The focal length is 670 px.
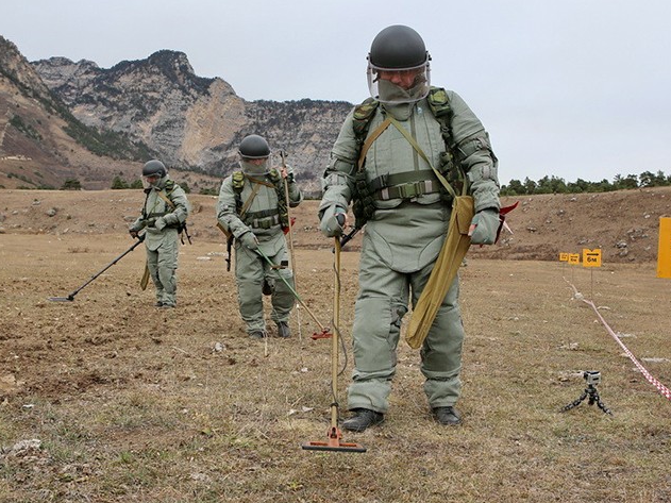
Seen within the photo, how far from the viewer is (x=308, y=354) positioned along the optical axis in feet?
24.0

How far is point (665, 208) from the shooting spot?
3997 centimetres

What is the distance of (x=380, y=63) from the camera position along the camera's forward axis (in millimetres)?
4813

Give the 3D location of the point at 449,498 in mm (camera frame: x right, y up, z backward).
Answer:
(555, -1202, -3294)

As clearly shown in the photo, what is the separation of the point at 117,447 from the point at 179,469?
1.74 ft

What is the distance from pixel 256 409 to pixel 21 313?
6.22m

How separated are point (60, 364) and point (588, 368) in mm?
5242

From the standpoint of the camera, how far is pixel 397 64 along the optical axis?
15.6 feet

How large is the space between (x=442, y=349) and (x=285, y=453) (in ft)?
4.87

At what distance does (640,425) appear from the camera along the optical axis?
4.64m

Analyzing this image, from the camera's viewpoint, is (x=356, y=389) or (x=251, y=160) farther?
(x=251, y=160)

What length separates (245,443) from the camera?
397cm

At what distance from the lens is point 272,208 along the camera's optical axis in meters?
8.78

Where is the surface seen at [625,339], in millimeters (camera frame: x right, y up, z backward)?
(4149, -1260, -9610)

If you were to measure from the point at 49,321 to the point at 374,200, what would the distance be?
5.77m

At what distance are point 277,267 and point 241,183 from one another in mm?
1177

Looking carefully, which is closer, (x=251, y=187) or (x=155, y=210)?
(x=251, y=187)

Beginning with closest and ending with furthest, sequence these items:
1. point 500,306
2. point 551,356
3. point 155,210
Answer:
point 551,356
point 155,210
point 500,306

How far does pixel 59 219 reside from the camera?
4834 centimetres

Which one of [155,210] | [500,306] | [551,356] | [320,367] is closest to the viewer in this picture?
[320,367]

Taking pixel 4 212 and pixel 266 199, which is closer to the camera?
pixel 266 199

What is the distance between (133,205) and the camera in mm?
50536

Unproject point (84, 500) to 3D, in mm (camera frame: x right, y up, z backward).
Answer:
(-1157, -1147, -3134)
